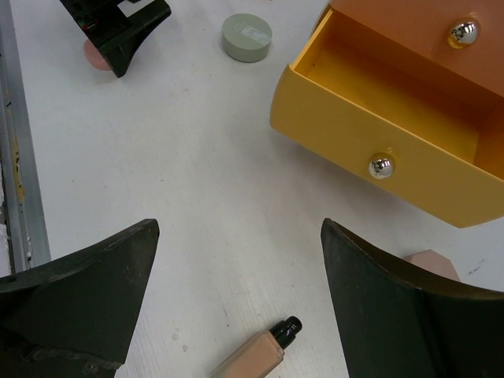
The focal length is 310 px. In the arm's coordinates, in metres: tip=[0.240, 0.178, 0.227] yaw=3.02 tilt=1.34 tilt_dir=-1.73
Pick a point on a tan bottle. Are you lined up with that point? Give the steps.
Tan bottle: pixel (256, 358)
Spot straight below the gripper: (215, 290)
Gap right in the image ≈ 0.040 m
Gap up in the image ≈ -0.066 m
Image right, in the arm's axes = (cos(yaw), sin(yaw)) = (cos(3.02), sin(3.02)) = (-0.993, 0.121)
Image up, in the arm's axes = (-sin(yaw), cos(yaw)) = (-0.121, -0.993)
Move = gap right · image right + gap up · image up = 0.040 · (-0.993, 0.121) + (-0.066) · (-0.121, -0.993) = (-0.032, 0.070) m
Goal = tip + move = (0.240, 0.178) + (-0.032, 0.070) = (0.208, 0.248) m
Length of the move = √((-0.032)² + 0.070²) = 0.077 m
Lined up (within 0.02 m)? 0.077 ≥ 0.02, so no
